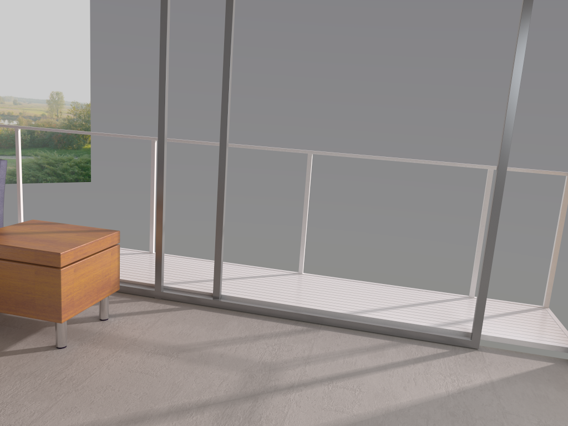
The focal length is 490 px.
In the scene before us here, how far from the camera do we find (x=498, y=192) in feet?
9.36

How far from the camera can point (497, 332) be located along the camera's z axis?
314 centimetres

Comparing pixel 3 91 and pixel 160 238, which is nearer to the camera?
pixel 160 238

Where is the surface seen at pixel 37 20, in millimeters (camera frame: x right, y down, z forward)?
(-10332, -8072, 20660)

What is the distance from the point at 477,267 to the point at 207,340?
2.10 m

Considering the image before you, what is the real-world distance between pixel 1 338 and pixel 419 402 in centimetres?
230

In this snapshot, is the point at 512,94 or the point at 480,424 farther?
the point at 512,94

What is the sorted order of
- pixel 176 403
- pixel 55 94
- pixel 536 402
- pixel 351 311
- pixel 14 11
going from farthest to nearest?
pixel 55 94
pixel 14 11
pixel 351 311
pixel 536 402
pixel 176 403

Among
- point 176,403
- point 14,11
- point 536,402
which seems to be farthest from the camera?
point 14,11

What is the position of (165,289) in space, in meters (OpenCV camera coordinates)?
(-0.85, 0.55, 3.53)

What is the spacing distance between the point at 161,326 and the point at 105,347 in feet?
1.27

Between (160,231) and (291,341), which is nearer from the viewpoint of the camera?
(291,341)

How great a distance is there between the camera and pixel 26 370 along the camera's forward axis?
2.45 metres

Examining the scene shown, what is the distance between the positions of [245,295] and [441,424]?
1.62 m

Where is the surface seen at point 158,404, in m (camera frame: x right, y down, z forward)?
(-0.57, 0.88, 2.25)

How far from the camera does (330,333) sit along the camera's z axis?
10.3ft

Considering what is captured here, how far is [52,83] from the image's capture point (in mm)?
21453

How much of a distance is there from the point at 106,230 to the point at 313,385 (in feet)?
5.12

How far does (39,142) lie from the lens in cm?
2160

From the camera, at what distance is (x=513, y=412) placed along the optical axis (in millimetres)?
2391

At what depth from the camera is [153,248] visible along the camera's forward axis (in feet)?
14.2

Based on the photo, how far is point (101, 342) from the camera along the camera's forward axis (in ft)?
9.18

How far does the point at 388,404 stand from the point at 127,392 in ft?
4.09
